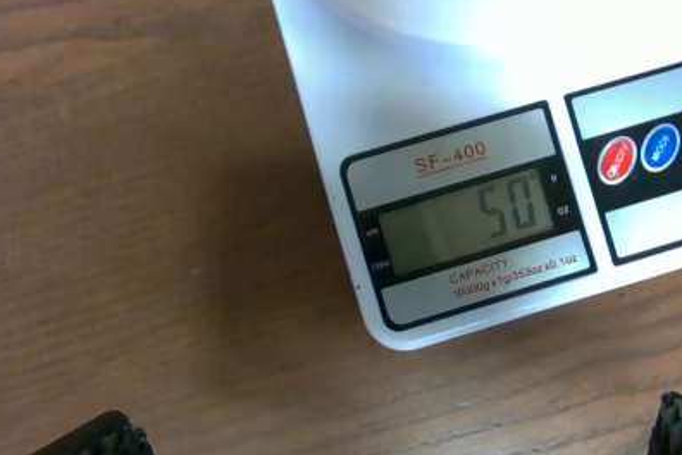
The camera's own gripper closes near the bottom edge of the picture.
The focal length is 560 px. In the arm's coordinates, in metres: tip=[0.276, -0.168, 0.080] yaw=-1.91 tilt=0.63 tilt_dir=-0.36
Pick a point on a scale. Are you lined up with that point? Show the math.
Scale: at (557, 123)
Where the gripper would land if lowered straight down: (393, 397)
Error right in the image ≈ 0.051 m
Error up in the image ≈ 0.085 m
Image right, in the arm's axes = (cos(yaw), sin(yaw)) = (cos(-1.91), sin(-1.91)) = (-0.333, -0.943)
Image up, in the arm's axes = (-sin(yaw), cos(yaw)) = (0.943, -0.333)
Move = error right * image right + error up * image up = 0.051 * (-0.333, -0.943) + 0.085 * (0.943, -0.333) = (0.063, -0.076) m
Target = tip + move = (0.276, -0.168) + (0.063, -0.076) = (0.339, -0.244) m
Length of the move = sqrt(0.063^2 + (-0.076)^2) = 0.099 m
Lined up (within 0.02 m)? 0.099 >= 0.02, so no
